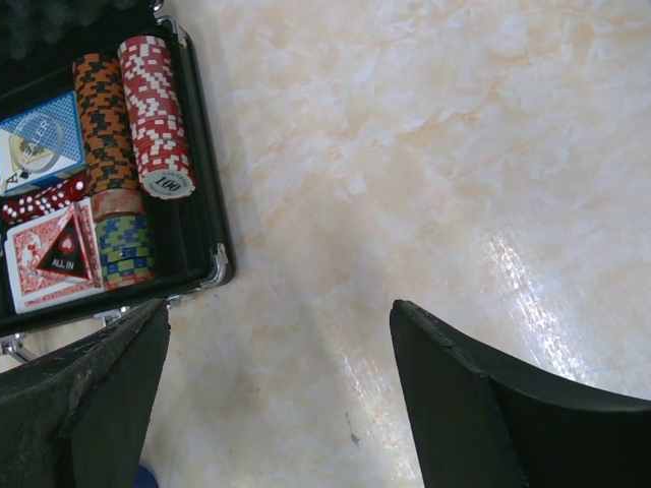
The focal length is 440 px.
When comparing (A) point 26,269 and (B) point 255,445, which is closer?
(B) point 255,445

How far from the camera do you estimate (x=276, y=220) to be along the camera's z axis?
324 millimetres

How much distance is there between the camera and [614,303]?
10.69 inches

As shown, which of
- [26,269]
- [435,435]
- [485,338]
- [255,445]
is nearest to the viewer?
[435,435]

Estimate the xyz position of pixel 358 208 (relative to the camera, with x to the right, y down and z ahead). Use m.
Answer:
(0.022, -0.025, 0.311)

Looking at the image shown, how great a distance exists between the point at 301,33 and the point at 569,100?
0.191 meters

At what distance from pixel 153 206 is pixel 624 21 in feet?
1.121

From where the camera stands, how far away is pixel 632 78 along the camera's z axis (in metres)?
0.281

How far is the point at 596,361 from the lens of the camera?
271 millimetres

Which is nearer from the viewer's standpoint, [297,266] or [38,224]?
[297,266]

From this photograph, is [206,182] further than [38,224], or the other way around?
[38,224]

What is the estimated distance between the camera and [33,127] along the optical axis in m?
0.346

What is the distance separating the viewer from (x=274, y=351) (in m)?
0.316

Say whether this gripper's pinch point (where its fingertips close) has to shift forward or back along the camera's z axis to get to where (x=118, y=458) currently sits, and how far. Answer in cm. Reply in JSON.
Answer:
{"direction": "back", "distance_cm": 4.8}

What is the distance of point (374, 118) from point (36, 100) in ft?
0.918

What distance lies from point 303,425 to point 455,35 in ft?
0.950

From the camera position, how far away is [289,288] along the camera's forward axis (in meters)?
0.317

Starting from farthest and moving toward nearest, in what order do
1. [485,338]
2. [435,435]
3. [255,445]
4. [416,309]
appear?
[255,445] → [485,338] → [416,309] → [435,435]

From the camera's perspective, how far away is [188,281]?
11.61 inches

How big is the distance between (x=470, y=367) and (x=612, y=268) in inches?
9.15

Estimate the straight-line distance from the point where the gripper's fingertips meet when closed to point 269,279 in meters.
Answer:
0.175

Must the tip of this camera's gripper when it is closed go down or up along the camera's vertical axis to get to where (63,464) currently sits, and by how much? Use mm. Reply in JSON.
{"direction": "down", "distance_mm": 19}

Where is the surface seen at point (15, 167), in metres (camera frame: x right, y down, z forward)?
(-0.261, -0.065, 0.349)

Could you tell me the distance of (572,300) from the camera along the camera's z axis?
277mm

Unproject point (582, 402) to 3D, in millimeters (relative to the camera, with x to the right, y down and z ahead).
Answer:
(37, 23, 66)

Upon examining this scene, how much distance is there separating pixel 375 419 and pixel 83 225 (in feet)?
0.852

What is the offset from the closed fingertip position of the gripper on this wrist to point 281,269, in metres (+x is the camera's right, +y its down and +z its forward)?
(-0.018, -0.003, 0.172)
